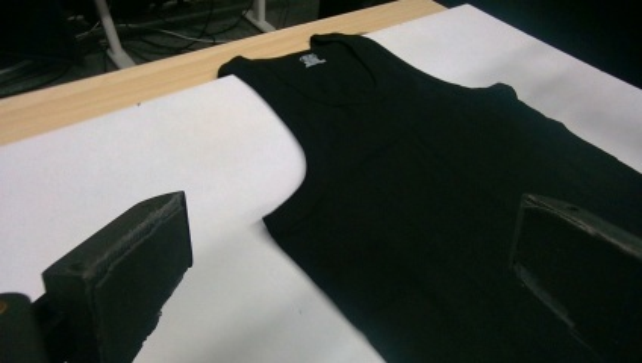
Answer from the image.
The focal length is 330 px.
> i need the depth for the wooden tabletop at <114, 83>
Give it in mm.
364
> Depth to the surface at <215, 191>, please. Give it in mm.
265
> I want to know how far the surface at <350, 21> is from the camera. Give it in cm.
55.2
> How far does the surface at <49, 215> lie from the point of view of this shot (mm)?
232
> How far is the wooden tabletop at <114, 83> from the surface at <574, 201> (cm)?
49.4
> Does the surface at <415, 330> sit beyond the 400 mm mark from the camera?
No
